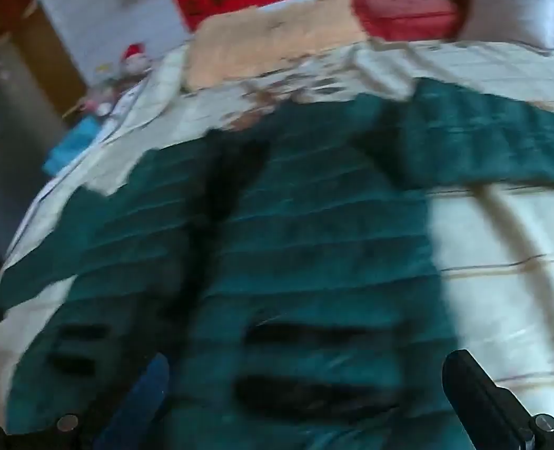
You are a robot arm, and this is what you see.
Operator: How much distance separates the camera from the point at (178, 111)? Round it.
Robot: 65 centimetres
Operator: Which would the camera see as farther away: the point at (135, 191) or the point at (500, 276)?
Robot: The point at (135, 191)
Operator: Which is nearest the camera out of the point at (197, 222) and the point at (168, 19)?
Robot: The point at (197, 222)
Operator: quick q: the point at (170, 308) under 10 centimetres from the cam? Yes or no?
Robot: No
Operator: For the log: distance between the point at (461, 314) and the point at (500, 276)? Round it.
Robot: 4 centimetres
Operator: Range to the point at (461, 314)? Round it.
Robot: 19 centimetres
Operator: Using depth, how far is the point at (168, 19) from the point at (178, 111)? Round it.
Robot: 85 centimetres
